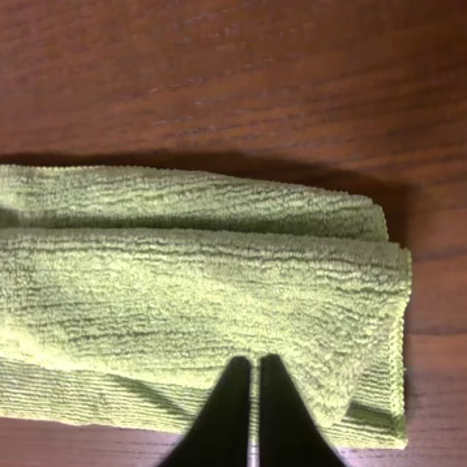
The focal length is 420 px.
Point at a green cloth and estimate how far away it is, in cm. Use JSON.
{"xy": [61, 291], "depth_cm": 16.9}
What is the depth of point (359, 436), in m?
0.161
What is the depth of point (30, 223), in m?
0.184
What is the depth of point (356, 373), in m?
0.145
